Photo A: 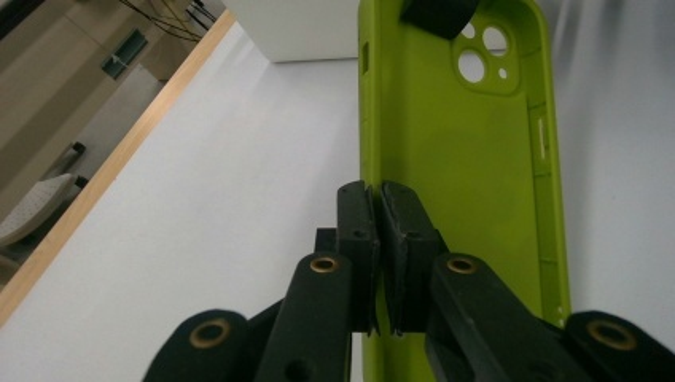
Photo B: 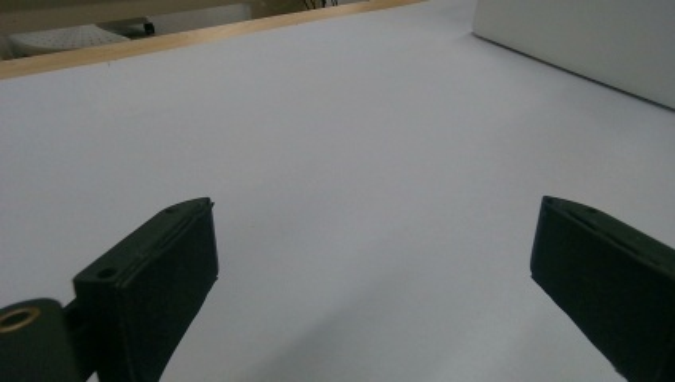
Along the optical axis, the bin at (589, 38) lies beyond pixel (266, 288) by 182 mm.
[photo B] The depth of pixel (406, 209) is 203 mm.
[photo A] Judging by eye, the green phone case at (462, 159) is 153 mm from the camera.
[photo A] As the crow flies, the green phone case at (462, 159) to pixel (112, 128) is 2164 mm.
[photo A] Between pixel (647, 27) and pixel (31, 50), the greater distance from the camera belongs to pixel (31, 50).
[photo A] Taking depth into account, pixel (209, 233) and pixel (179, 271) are 38 mm apart.
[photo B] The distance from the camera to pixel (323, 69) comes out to 333 mm.
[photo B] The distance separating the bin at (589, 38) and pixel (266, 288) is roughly 391 mm.
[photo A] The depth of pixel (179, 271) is 279 mm.
